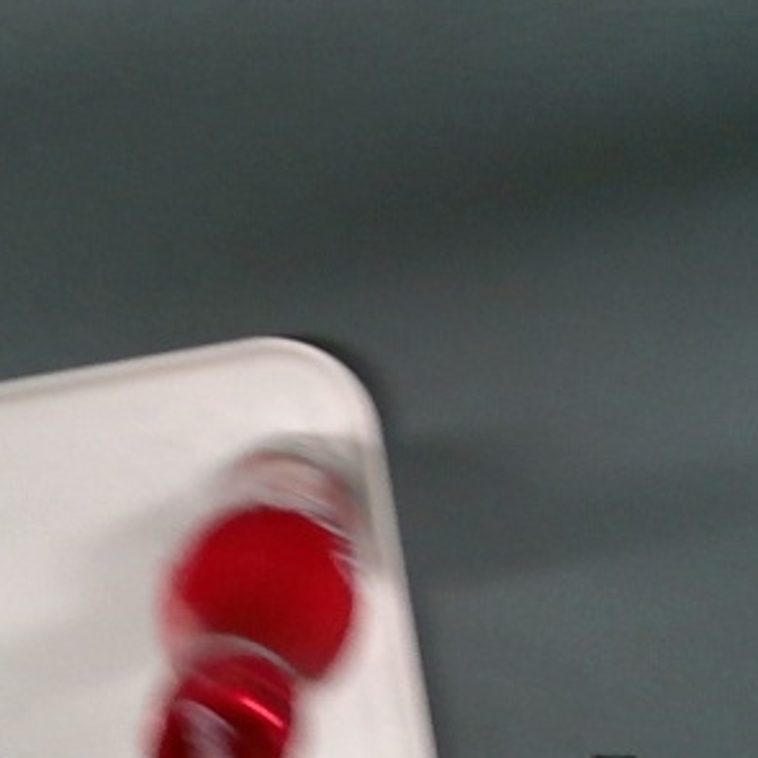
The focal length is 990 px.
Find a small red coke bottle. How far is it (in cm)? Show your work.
Location: (260, 605)
Opposite edges: (165, 590), (322, 672)
Size in pixels = √((322 − 165)² + (672 − 590)²) = 177 px
Physical size ≈ 4.1 cm
Depth = focal length × physical size / size in pixels = 990 × 4.1 / 177 = 22.9 cm
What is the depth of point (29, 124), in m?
0.328
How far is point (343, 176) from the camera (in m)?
0.333
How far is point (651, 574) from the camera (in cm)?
35.7
